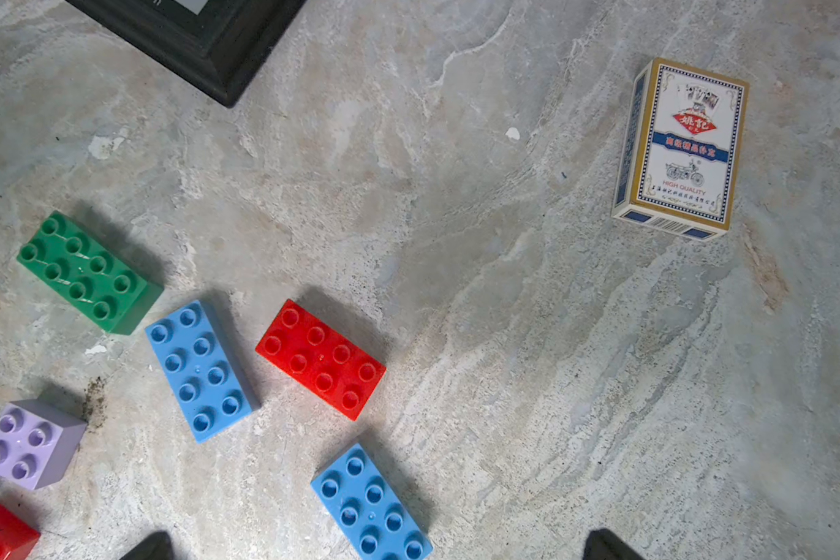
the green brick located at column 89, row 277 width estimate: 3 cm
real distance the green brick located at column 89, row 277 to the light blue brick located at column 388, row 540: 20 cm
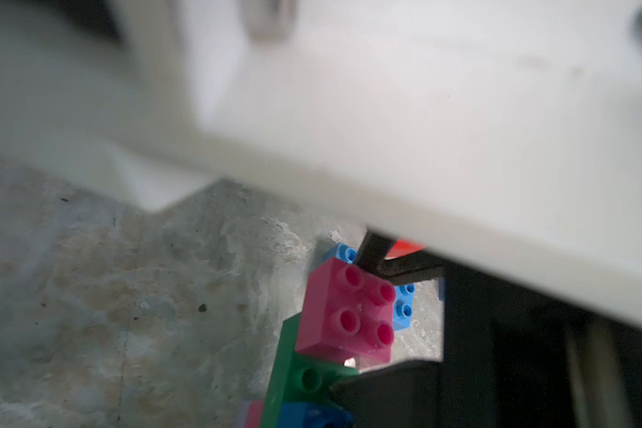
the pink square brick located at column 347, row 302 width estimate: 3 cm
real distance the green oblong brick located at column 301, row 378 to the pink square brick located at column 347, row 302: 3 cm
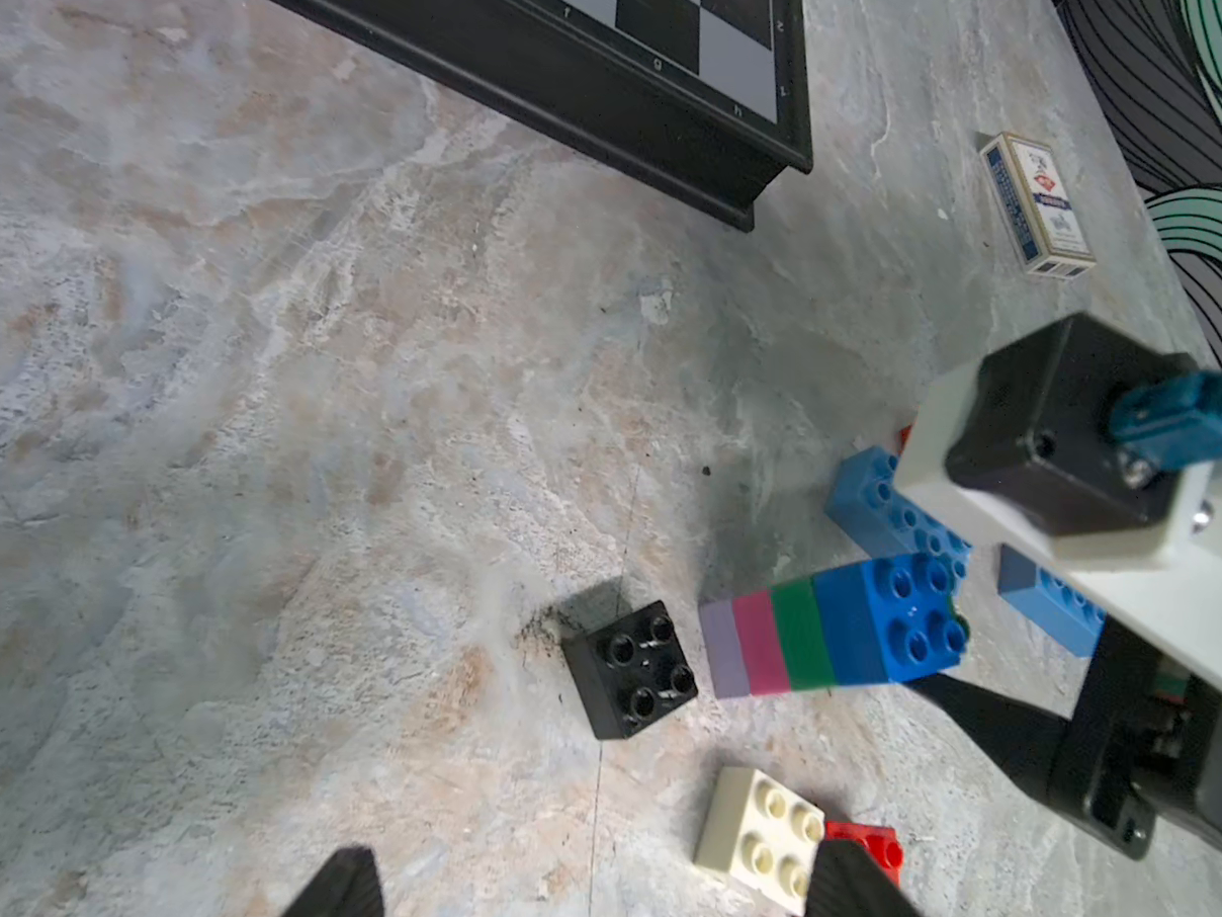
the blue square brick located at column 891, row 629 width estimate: 4 cm
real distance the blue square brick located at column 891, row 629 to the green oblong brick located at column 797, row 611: 3 cm
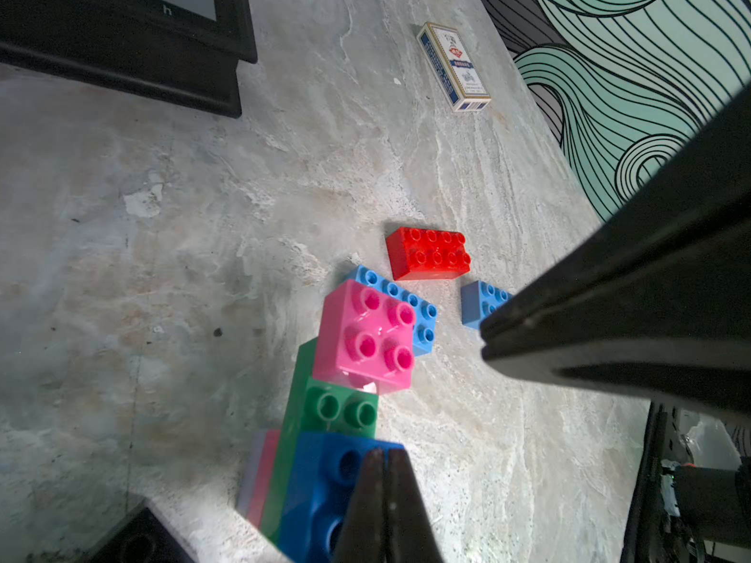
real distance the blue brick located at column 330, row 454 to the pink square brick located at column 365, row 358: 3 cm
